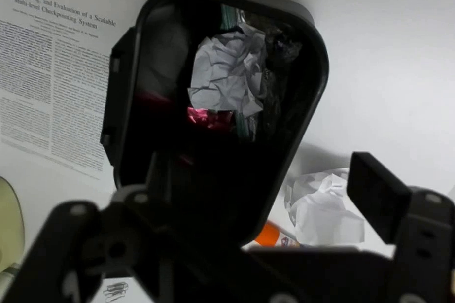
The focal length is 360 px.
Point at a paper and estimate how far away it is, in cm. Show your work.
Position in the image: (224, 90)
Edge pixels: (224, 110), (229, 32)
Size in the image = √((229 − 224)² + (110 − 32)²) = 78 px
Physical size ≈ 8.2 cm
Distance from the camera = focal length × physical size / size in the image = 360 × 8.2 / 78 = 37.8 cm
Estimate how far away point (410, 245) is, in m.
0.089
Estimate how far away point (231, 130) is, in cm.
41.5
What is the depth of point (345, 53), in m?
0.361
